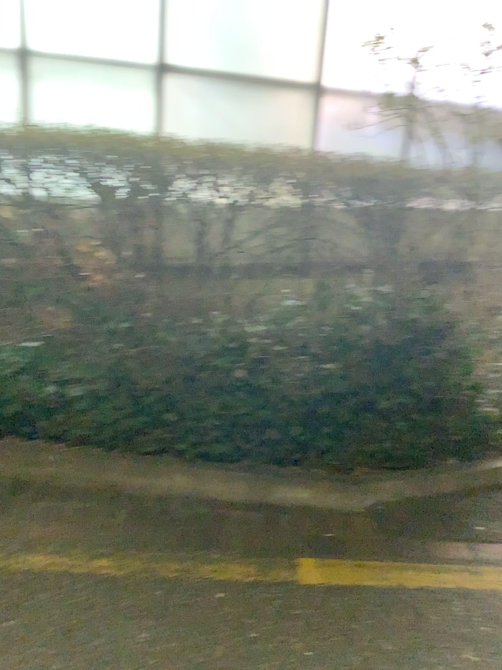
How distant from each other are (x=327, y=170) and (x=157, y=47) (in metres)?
1.63

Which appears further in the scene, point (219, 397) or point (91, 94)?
point (91, 94)

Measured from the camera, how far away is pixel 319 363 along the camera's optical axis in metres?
2.49

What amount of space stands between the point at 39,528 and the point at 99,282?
1.03 metres

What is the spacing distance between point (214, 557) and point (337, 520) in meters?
0.60

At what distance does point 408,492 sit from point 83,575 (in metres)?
1.48

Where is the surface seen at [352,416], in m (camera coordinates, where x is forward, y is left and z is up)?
(2.55, -0.47, -0.41)

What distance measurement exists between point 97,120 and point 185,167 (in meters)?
1.32

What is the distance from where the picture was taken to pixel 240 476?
2609mm

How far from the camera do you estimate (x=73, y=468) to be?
260cm

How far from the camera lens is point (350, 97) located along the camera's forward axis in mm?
3602

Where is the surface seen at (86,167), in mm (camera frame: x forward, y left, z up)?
(2170, 639, 624)

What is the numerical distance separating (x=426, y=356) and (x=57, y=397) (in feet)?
5.66

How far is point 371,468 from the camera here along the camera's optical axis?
8.67 ft

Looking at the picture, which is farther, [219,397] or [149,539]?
[219,397]

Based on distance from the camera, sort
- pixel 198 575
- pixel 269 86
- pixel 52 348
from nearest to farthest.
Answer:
pixel 198 575 → pixel 52 348 → pixel 269 86

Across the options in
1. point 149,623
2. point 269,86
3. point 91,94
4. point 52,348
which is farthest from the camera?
point 269,86

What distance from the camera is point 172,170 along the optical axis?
2174 mm

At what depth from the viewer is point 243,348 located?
252 cm

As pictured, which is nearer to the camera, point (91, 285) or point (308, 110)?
point (91, 285)

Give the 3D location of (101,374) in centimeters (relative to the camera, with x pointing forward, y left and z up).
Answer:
(258, 69, -22)

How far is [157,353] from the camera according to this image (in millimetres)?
2561

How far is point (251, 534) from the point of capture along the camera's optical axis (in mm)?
2312
